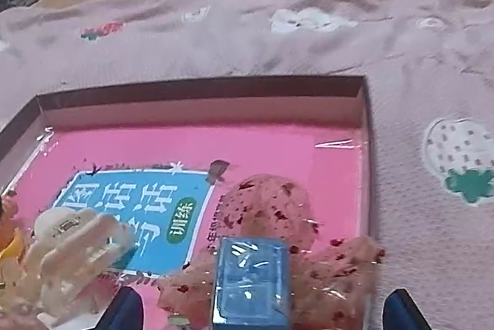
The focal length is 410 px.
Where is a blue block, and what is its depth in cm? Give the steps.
Pixel: (250, 302)
Edge pixels: (214, 289), (290, 292)
Span in pixels = sqrt((290 - 214)^2 + (292 - 289)^2) = 76 px
Actual span ≈ 2.9 cm
Distance = focal length * actual span / span in pixels = 410 * 2.9 / 76 = 15.6 cm
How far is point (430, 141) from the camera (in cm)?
25.5
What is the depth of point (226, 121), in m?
0.315
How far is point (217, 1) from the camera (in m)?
0.499
